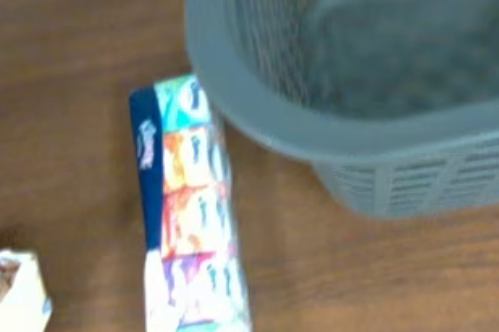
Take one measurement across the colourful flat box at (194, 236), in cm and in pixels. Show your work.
Physical size ≈ 7.3 cm
Edges: (146, 244), (236, 230)
Size in the image = √((236 - 146)² + (244 - 230)²) = 91 px
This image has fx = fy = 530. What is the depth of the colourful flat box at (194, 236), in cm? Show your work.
Distance = focal length × physical size / size in the image = 530 × 7.3 / 91 = 42.5 cm
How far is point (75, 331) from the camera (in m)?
0.464
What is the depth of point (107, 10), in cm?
57.5
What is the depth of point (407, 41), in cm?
47.6
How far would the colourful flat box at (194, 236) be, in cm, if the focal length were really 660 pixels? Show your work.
Distance = focal length × physical size / size in the image = 660 × 7.3 / 91 = 52.9 cm
